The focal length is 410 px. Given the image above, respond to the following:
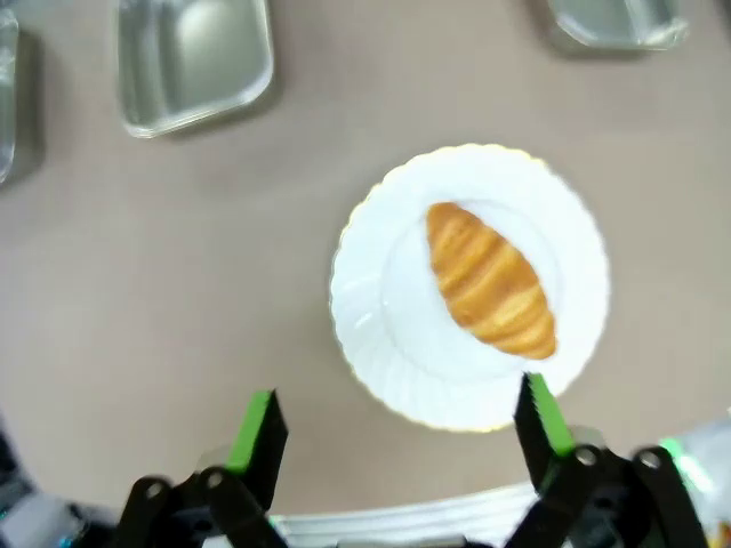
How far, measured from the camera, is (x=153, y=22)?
11.30 inches

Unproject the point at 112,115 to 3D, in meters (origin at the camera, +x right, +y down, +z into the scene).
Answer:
(-0.233, -0.151, 0.310)

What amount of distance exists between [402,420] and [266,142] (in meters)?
0.260

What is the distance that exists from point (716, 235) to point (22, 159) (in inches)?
26.99

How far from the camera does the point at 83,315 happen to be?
1.132 ft

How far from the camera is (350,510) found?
0.367 m

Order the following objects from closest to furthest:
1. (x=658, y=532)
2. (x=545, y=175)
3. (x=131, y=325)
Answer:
(x=658, y=532), (x=545, y=175), (x=131, y=325)

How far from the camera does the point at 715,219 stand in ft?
0.984

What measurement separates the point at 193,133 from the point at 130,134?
0.066 metres

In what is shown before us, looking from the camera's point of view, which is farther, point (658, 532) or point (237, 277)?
point (237, 277)

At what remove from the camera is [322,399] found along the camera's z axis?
34.6 cm

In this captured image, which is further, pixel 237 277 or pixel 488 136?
pixel 237 277

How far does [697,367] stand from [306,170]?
0.429 metres

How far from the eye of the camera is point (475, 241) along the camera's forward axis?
0.283 metres

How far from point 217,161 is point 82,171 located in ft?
0.485

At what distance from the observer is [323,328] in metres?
0.334

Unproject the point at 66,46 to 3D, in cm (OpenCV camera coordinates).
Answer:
(-30.9, -24.2, 29.7)

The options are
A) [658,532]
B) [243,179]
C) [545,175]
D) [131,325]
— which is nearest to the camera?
[658,532]

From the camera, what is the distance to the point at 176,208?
32.3cm

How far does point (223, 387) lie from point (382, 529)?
21.6cm

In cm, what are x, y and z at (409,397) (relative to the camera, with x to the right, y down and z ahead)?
(3.6, 9.6, 32.8)

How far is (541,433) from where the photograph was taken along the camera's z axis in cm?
10.5
